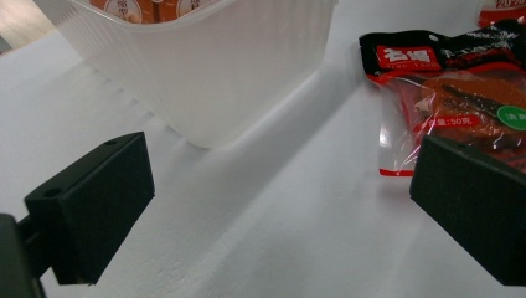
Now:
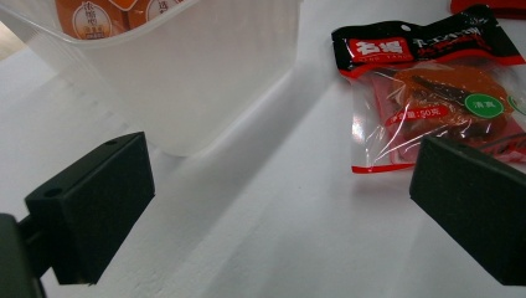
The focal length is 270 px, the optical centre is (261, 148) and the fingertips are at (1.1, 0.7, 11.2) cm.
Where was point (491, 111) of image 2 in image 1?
[524, 123]
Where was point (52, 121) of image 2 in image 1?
[76, 105]
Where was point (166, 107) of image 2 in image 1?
[200, 97]
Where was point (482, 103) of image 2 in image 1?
[515, 115]
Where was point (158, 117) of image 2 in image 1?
[190, 106]
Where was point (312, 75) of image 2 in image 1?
[338, 77]
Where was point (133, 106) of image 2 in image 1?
[168, 93]
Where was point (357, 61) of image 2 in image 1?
[385, 67]
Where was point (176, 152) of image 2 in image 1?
[202, 143]
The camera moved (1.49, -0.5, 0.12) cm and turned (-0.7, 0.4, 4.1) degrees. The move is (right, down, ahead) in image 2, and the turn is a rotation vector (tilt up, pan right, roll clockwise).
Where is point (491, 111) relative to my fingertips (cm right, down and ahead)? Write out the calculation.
Same point in image 1: (524, 123)
Lens distortion: small
Corrected for the turn = (524, 123) rotated by (0.7, -0.4, -4.1) degrees = (518, 101)
Disparity in x = 518 - 491 = 27 px
Pixels from centre = 518 - 261 = 257 px
Depth = (focal length * move right - pixels from centre * move ahead) / disparity = (270 * 1.49 - 257 * 0.12) / 27 = (402.3 - 30.84) / 27 = 371.46 / 27 = 13.8 cm
Right of the camera = (x - centre x) * depth / focal length = (491 - 261) * 13.8 / 270 = 11.8 cm
Down from the camera = (y - centre y) * depth / focal length = (111 - 148) * 13.8 / 270 = -1.9 cm
From the fingertips = (right, down, depth) - fingertips = (11.8, -1.9, 13.8) - (1.1, 0.7, 11.2) = (10.7, -2.6, 2.6) cm
Between the fingers? no
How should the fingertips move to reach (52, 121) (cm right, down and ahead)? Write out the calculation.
Same point in image 1: (76, 105)
Lens distortion: small
Corrected for the turn = (76, 105) rotated by (0.7, -0.4, -4.1) degrees = (70, 115)
Disparity in x = 70 - 52 = 18 px
Pixels from centre = 70 - 261 = -191 px
Depth = (focal length * move right - pixels from centre * move ahead) / disparity = (270 * 1.49 - (-191) * 0.12) / 18 = (402.3 - (-22.92)) / 18 = 425.22 / 18 = 23.6 cm
Right of the camera ~ -18.5 cm
Down from the camera ~ -2.4 cm
From the fingertips = (right, down, depth) - fingertips = (-18.5, -2.4, 23.6) - (1.1, 0.7, 11.2) = (-19.6, -3.1, 12.4) cm
Between the fingers? no
